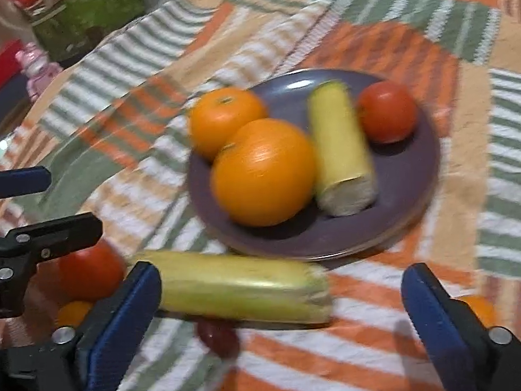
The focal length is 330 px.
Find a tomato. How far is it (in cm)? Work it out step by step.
Location: (387, 110)
Opposite edges: (378, 82), (397, 141)
Apparent size = sqrt((397 - 378)^2 + (141 - 82)^2) = 62 px
True size: about 4.4 cm
Distance = focal length * true size / apparent size = 330 * 4.4 / 62 = 23.4 cm
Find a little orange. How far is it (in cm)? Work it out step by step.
Location: (263, 173)
Opposite edges: (227, 212), (305, 134)
Apparent size = sqrt((305 - 227)^2 + (212 - 134)^2) = 110 px
True size: about 6.4 cm
Distance = focal length * true size / apparent size = 330 * 6.4 / 110 = 19.2 cm
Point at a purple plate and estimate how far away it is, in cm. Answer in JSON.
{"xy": [408, 166], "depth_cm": 21.5}
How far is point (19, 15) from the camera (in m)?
1.094
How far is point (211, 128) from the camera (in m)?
0.233
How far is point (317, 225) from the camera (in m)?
0.207
